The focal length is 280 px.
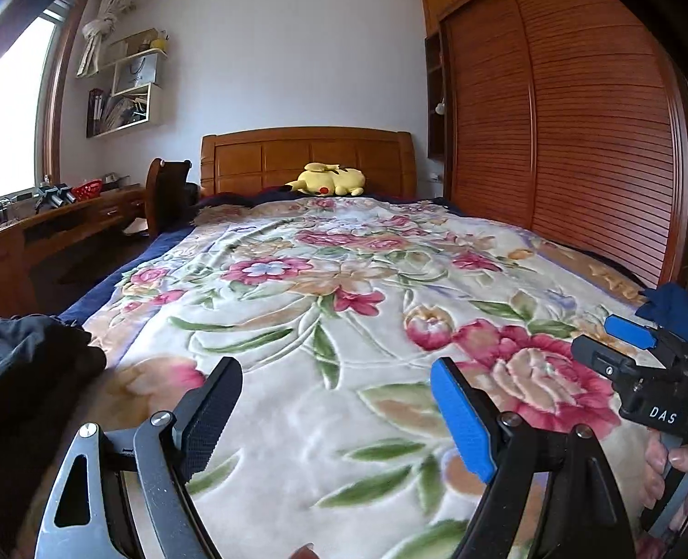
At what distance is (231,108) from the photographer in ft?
5.07

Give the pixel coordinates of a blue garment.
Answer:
(678, 309)

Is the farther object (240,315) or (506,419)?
(240,315)

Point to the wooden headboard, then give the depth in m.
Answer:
(306, 157), 1.692 m

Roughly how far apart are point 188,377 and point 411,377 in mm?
262

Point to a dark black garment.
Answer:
(26, 361)

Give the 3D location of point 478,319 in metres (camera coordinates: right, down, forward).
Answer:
(0.219, 0.064, 0.422)

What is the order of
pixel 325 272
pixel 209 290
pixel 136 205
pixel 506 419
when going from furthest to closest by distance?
pixel 136 205 > pixel 325 272 > pixel 209 290 > pixel 506 419

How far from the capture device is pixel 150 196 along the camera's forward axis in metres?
0.93

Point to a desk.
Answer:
(53, 224)

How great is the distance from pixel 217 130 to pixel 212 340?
1766 mm

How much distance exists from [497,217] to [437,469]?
133.5 cm

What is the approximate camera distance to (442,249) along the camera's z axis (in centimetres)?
79.2

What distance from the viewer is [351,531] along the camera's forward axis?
14.0 centimetres

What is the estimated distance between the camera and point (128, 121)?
1.24 metres

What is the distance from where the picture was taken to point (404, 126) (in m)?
1.82

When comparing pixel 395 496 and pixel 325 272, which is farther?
pixel 325 272

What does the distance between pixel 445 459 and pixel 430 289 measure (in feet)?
1.23

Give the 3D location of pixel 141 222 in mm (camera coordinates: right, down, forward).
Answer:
(-1098, -320, 1239)

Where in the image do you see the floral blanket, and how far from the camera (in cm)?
(343,279), 57.8 cm

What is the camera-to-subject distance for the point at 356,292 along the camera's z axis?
1.721ft

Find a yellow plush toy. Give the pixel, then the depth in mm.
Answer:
(329,180), 1552 mm

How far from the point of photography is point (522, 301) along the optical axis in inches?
18.52
